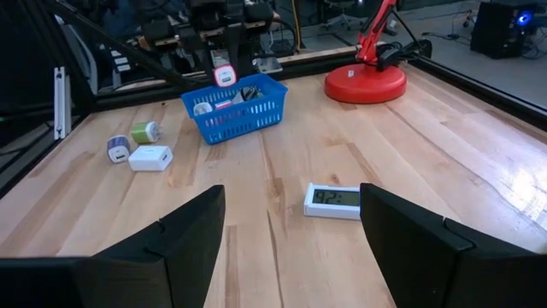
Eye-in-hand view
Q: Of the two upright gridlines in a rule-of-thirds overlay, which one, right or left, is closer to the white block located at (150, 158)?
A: Left
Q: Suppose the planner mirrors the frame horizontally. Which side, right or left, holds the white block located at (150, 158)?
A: Right
